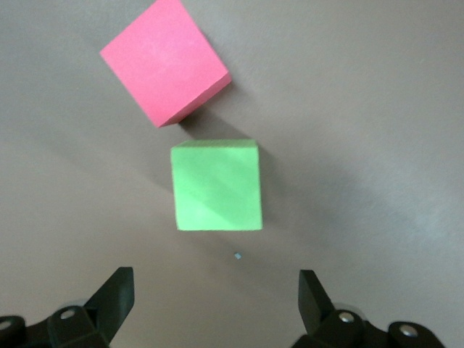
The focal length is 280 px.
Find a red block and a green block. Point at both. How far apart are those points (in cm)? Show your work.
Red block: at (165, 61), depth ≈ 17.4 cm
Green block: at (217, 186), depth ≈ 19.3 cm
Offset in the image plane ≈ 8.4 cm
Depth offset = 19.3 - 17.4 = 1.9 cm
Total distance = sqrt(offset in the image plane^2 + depth offset^2) = sqrt(8.4^2 + 1.9^2) = 8.6 cm
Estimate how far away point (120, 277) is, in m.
0.135
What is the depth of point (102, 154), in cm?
25.4
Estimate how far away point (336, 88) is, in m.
0.233
